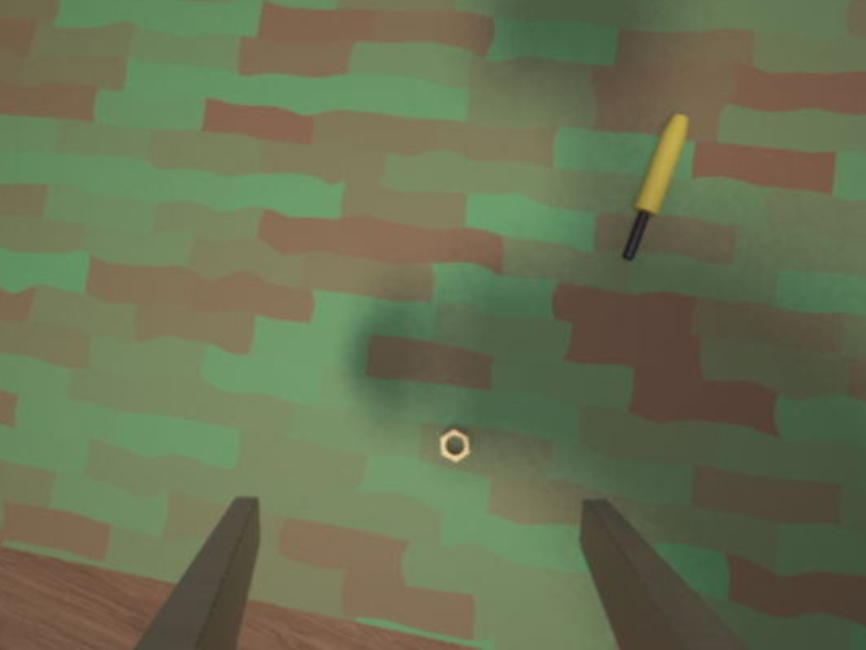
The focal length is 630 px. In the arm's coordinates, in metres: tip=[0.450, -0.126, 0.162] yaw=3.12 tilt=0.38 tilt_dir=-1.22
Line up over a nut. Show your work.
Nut: pixel (454, 454)
Where the gripper would land: (438, 451)
Offset right in the picture ~ 0.006 m
Offset up in the picture ~ 0.000 m
Picture right, in the arm's axes = (cos(yaw), sin(yaw)) = (cos(3.12), sin(3.12)) = (-1.000, 0.022)
Picture up, in the arm's axes = (-sin(yaw), cos(yaw)) = (-0.022, -1.000)
Move = offset right * picture right + offset up * picture up = 0.006 * (-1.000, 0.022) + 0.000 * (-0.022, -1.000) = (-0.006, 0.000) m
Target = tip + move = (0.450, -0.126) + (-0.006, 0.000) = (0.444, -0.126) m
Length of the move = sqrt((-0.006)**2 + 0.000**2) = 0.006 m
Lined up to begin with (within 0.02 m)? 0.006 < 0.02, so yes
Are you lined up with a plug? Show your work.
Plug: pixel (657, 180)
Where the gripper would land: (438, 451)
Offset right in the picture ~ 0.077 m
Offset up in the picture ~ 0.097 m
Picture right, in the arm's axes = (cos(yaw), sin(yaw)) = (cos(3.12), sin(3.12)) = (-1.000, 0.022)
Picture up, in the arm's axes = (-sin(yaw), cos(yaw)) = (-0.022, -1.000)
Move = offset right * picture right + offset up * picture up = 0.077 * (-1.000, 0.022) + 0.097 * (-0.022, -1.000) = (-0.079, -0.095) m
Target = tip + move = (0.450, -0.126) + (-0.079, -0.095) = (0.371, -0.221) m
Length of the move = sqrt((-0.079)**2 + (-0.095)**2) = 0.124 m
Lined up (within 0.02 m)? 0.124 >= 0.02, so no
